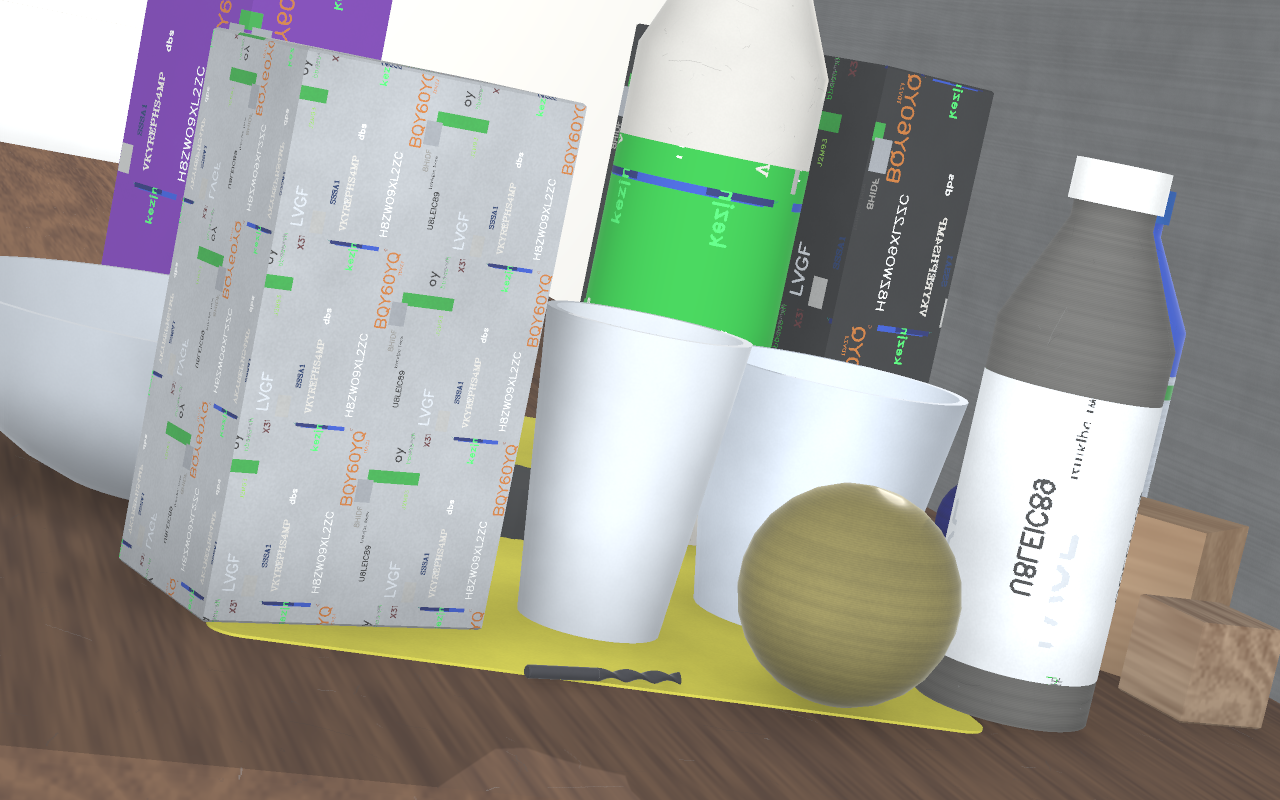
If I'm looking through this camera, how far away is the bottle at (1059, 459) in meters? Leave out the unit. 0.678
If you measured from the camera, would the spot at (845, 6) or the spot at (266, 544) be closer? spot at (266, 544)
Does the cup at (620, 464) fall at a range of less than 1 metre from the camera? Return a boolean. true
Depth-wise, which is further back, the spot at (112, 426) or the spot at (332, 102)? spot at (112, 426)
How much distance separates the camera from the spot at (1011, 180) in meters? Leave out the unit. 1.715
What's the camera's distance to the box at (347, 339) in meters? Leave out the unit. 0.621
